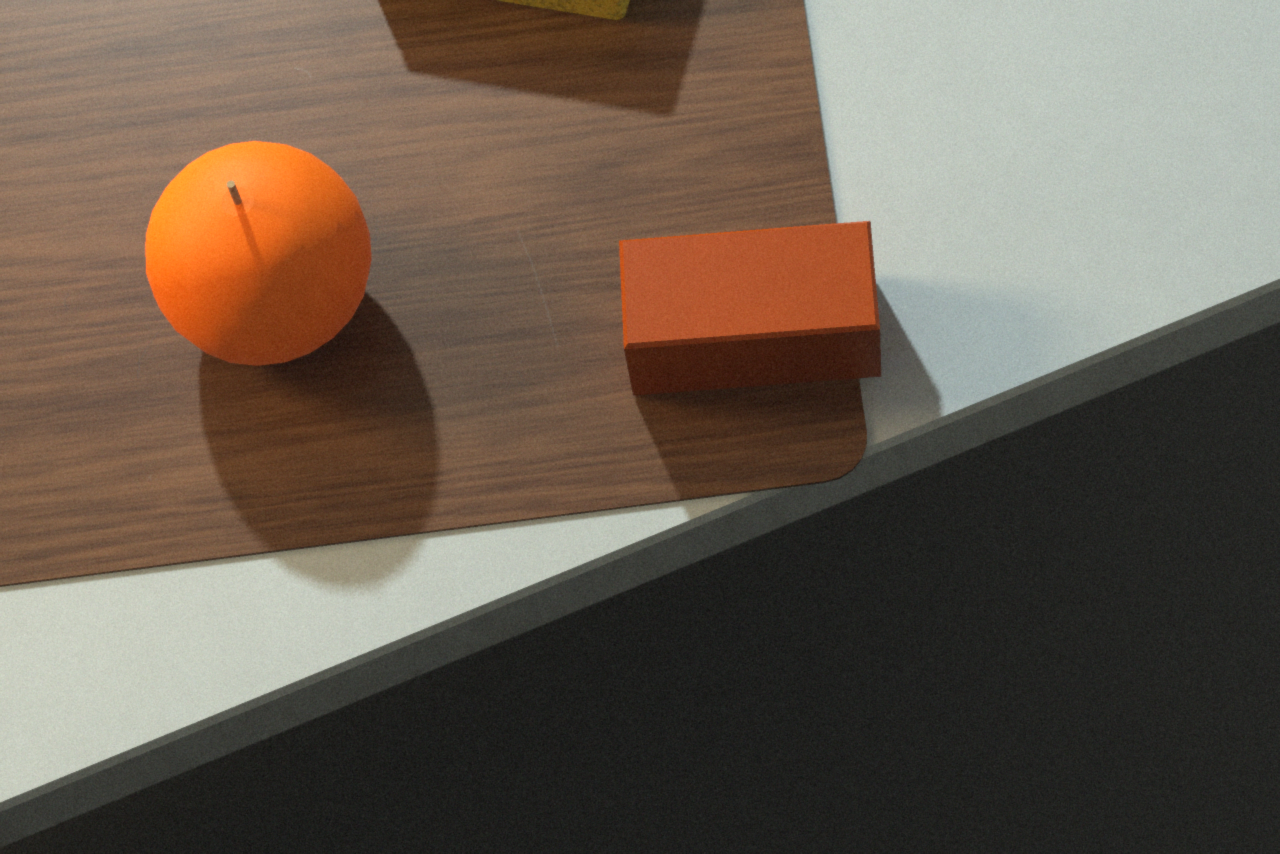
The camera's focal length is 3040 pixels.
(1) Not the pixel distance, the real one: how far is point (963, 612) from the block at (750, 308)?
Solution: Just about 86.7 cm.
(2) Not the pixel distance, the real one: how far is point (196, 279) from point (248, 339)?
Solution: Just about 2.4 cm.
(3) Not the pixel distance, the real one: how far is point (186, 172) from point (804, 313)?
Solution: Just about 19.1 cm.
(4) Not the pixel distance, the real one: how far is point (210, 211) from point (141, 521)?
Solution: Just about 10.0 cm.
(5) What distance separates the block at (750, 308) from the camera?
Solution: The block at (750, 308) sits about 90.4 cm away.
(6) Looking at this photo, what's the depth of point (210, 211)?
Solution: Its depth is about 90.1 cm.
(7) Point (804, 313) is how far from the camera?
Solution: Maybe 90.2 cm.
